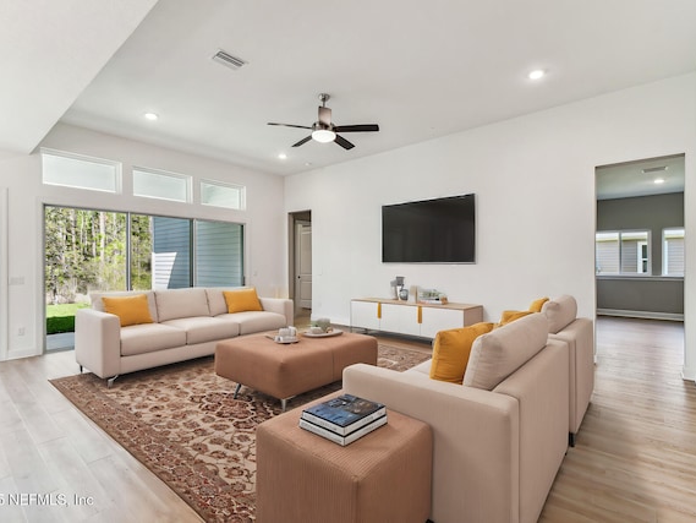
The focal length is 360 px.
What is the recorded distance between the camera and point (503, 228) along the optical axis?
4.69m

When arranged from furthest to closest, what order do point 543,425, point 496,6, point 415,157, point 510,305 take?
point 415,157 > point 510,305 > point 496,6 > point 543,425

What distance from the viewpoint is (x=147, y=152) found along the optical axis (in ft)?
18.0

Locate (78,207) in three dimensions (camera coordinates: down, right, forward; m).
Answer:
(-0.73, -3.62, 4.92)

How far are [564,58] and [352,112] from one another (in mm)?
2202

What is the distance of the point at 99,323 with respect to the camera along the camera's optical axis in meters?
3.39

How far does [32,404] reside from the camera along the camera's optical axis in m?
2.93

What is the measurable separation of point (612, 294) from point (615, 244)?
1159 millimetres

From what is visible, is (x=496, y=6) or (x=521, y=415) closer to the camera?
(x=521, y=415)

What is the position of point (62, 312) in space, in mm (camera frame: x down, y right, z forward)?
(682, -3789, 4866)

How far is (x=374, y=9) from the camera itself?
2.60m

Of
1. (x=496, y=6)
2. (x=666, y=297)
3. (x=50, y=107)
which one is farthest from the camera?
(x=666, y=297)

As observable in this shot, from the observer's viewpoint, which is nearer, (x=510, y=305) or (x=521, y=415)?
(x=521, y=415)

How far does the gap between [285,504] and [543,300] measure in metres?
2.38

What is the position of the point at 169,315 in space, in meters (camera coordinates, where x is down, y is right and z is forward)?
(0.66, -2.20, 4.50)

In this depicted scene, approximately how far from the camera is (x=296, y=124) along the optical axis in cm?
481

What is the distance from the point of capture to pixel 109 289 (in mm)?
5198

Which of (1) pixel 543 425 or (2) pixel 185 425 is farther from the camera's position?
(2) pixel 185 425

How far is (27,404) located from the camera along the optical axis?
2.93 metres

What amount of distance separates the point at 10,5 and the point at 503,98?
411 centimetres

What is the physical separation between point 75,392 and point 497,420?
11.6 feet

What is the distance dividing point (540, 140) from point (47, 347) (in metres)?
6.72

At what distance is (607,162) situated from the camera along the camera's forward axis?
12.9 feet
